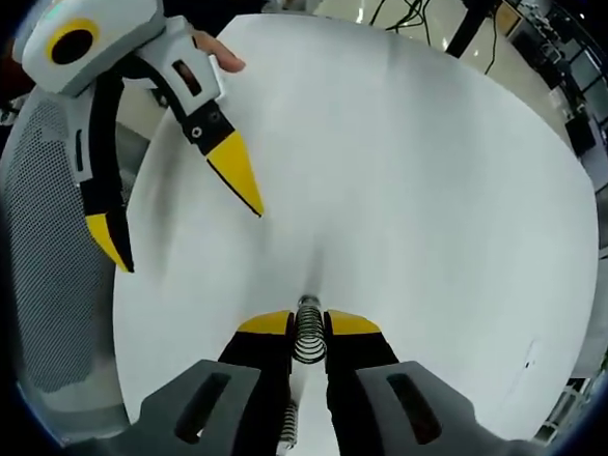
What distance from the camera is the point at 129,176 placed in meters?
0.184

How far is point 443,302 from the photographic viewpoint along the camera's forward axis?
168 mm

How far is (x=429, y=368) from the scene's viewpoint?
0.517ft

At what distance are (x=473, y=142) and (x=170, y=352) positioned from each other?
40.4 centimetres

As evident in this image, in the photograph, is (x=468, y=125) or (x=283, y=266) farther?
(x=468, y=125)

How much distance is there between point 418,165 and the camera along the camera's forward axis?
18.7 cm

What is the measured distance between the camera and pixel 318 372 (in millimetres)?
158

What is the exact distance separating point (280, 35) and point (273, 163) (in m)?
0.211

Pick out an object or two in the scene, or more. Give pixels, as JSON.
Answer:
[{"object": "small metal spring", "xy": [308, 337]}]

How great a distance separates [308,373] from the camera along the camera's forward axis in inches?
6.22

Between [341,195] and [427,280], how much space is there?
10.9 centimetres

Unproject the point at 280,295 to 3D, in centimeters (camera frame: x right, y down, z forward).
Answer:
(-1.8, 5.4, 16.9)

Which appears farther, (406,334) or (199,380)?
(406,334)

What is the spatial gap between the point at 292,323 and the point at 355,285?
0.276ft

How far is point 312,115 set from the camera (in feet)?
0.635

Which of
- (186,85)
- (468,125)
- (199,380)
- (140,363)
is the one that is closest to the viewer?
(199,380)

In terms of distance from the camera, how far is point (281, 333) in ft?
0.280

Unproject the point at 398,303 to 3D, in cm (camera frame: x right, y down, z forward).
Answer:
(8.1, 6.5, 16.8)
